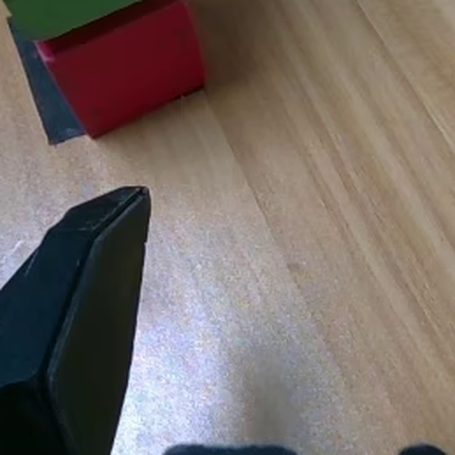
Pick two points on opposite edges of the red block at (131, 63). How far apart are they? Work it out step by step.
Real span: about 3.9 cm
Endpoints: (62, 93), (196, 37)
Span in pixels = sqrt((196 - 62)^2 + (93 - 37)^2) = 145 px
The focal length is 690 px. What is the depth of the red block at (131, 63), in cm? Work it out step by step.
Depth = focal length * real span / span in pixels = 690 * 3.9 / 145 = 18.6 cm
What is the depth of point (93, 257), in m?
0.095
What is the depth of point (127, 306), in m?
0.109
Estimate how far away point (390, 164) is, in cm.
19.5
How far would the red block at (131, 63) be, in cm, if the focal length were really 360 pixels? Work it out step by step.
Depth = focal length * real span / span in pixels = 360 * 3.9 / 145 = 9.7 cm
